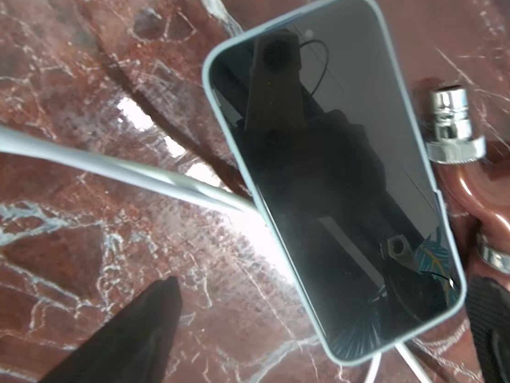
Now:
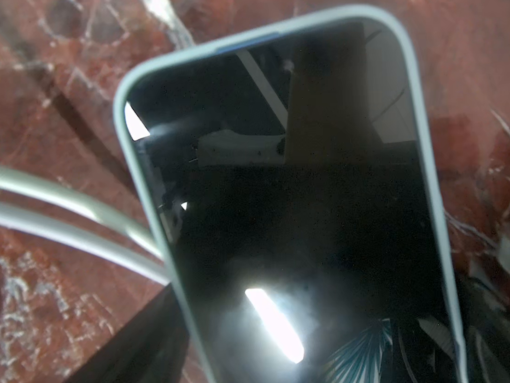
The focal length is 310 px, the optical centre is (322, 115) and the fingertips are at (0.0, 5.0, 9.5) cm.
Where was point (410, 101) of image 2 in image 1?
[384, 47]
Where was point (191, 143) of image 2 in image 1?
[254, 93]
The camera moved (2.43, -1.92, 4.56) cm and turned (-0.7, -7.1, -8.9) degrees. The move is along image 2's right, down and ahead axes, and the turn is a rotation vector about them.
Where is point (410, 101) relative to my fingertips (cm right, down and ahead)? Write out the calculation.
Match in image 1: (384, 47)
Lens distortion: small, but non-square pixels can throw off triangulation
Depth ≈ 7.8 cm
Right of the camera = (x - centre x) × depth / focal length = (410 - 322) × 7.8 / 310 = 2.2 cm
Down from the camera = (y - centre y) × depth / focal length = (101 - 115) × 7.8 / 310 = -0.4 cm
From the fingertips = (right, down, depth) - fingertips = (2.2, -0.4, 7.8) - (0.0, 5.0, 9.5) = (2.2, -5.4, -1.7) cm
Would the fingertips close on that exact spot? no
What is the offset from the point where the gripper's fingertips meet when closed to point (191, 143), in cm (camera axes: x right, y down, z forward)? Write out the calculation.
Match in image 1: (254, 93)
Lens distortion: small
Without the rotation = (254, 93) rotated by (0.7, 7.1, 8.9) degrees = (298, 83)
Parallax in x = 298 - 191 = 107 px
Pixels from centre = 298 - 322 = -24 px
Depth = (focal length × move right - pixels from centre × move ahead) / parallax = (310 × 2.43 - (-24) × 4.56) / 107 = (753.3 - (-109.44)) / 107 = 862.74 / 107 = 8.1 cm
Right of the camera = (x - centre x) × depth / focal length = (191 - 322) × 8.1 / 310 = -3.4 cm
Down from the camera = (y - centre y) × depth / focal length = (143 - 115) × 8.1 / 310 = 0.7 cm
From the fingertips = (right, down, depth) - fingertips = (-3.4, 0.7, 8.1) - (0.0, 5.0, 9.5) = (-3.4, -4.3, -1.4) cm
Would the fingertips close on that exact spot? no
